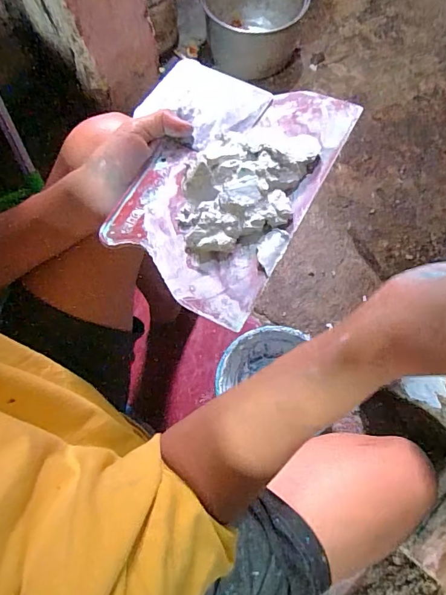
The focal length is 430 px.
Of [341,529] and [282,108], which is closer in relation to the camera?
[282,108]

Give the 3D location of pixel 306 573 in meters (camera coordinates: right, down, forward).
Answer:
(0.089, 0.292, 0.459)

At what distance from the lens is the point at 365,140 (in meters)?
1.000

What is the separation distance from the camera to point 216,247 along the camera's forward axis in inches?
12.87

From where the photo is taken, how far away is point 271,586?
0.460 meters

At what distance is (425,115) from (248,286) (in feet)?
3.177

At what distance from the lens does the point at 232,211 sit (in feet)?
1.051

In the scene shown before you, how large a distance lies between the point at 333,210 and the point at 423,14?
26.15 inches

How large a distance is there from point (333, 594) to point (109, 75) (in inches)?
37.43

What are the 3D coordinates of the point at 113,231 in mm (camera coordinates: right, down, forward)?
(-89, -54, 351)

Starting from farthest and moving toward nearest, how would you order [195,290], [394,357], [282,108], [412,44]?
[412,44], [282,108], [195,290], [394,357]

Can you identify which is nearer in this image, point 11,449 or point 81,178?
point 11,449

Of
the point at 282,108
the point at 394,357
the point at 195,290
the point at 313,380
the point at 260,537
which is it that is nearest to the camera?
the point at 394,357

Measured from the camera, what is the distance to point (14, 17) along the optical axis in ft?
2.670

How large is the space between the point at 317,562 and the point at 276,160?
16.14 inches

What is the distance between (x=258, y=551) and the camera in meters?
0.457

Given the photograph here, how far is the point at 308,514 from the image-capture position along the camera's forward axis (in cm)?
47.3

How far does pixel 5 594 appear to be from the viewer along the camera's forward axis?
18.8 centimetres

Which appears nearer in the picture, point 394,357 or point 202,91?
point 394,357

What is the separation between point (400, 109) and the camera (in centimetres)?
104.1

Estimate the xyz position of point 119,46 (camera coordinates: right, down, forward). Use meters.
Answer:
(-0.180, -0.438, 0.758)

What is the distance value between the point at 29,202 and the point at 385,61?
3.458ft

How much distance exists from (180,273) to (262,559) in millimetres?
330
